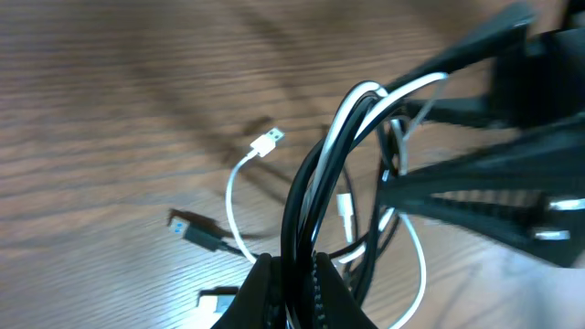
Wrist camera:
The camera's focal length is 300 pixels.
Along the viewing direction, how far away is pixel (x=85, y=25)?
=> It's roughly 208 millimeters from the lens.
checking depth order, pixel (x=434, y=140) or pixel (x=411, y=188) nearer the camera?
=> It's pixel (x=411, y=188).
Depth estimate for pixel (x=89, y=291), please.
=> I'd say 203 millimeters.
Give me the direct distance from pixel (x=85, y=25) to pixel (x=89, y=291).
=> ~186 millimeters
